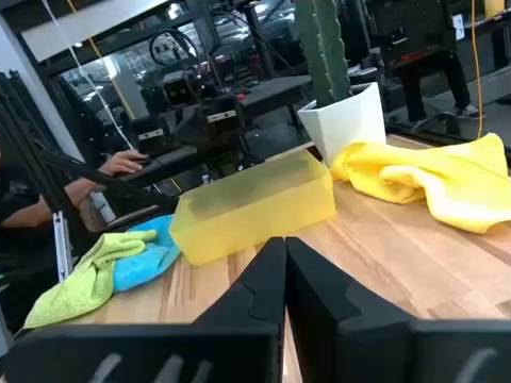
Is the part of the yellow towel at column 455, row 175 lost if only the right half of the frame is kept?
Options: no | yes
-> no
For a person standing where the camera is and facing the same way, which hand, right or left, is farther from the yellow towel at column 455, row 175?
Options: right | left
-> left
